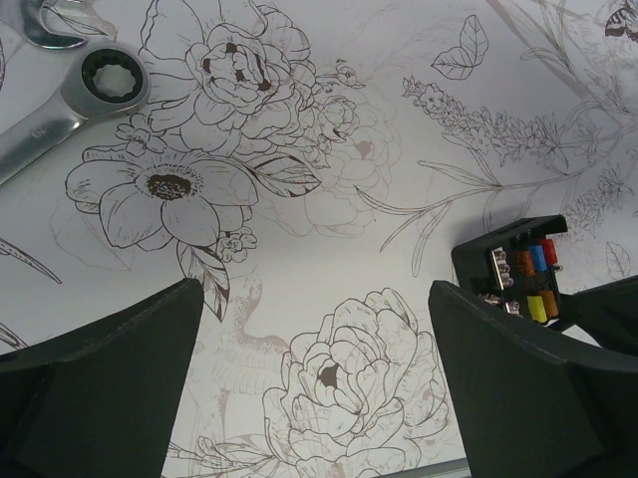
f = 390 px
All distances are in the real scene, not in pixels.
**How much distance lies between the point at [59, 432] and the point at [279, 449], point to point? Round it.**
Measured point to point, the point at [59, 432] and the point at [279, 449] are 20 cm apart.

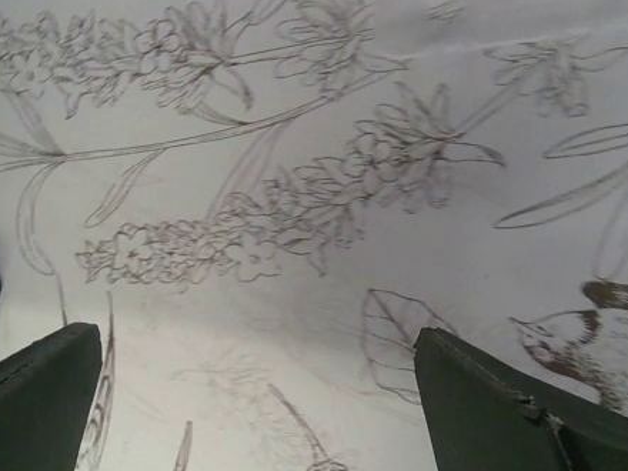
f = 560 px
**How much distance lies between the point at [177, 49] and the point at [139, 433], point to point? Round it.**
Measured point to point, the point at [177, 49] and the point at [139, 433] are 16 cm apart.

